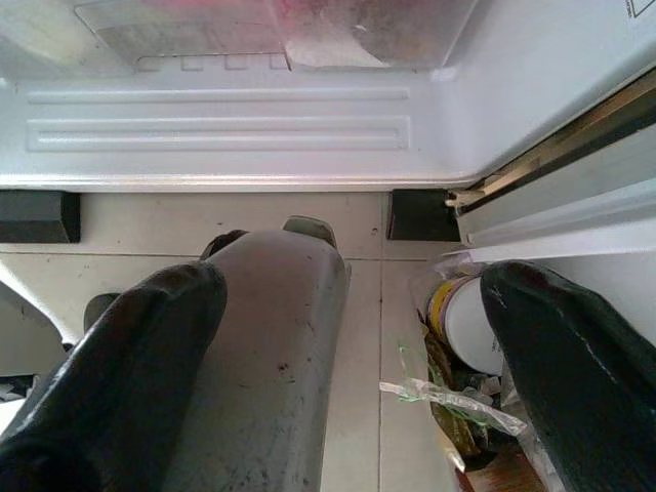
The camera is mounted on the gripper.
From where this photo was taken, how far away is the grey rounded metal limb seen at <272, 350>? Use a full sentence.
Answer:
The range from the camera to the grey rounded metal limb seen at <272, 350> is 11.1 centimeters.
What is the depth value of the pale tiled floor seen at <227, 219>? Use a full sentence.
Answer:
The z-distance from the camera to the pale tiled floor seen at <227, 219> is 53.3 centimeters.
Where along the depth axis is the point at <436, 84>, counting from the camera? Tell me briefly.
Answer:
The point at <436, 84> sits 39.9 centimeters from the camera.
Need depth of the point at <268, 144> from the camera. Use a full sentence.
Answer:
The z-distance from the camera to the point at <268, 144> is 42.1 centimeters.
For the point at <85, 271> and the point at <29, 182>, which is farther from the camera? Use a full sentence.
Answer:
Comparing how far the point at <85, 271> and the point at <29, 182> are from the camera, the farther is the point at <85, 271>.
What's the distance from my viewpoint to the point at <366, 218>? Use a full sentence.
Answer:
By my estimate, the point at <366, 218> is 53.0 centimeters from the camera.
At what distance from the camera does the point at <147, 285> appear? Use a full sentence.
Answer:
Relative to the camera, the point at <147, 285> sits at a depth of 7.7 centimeters.
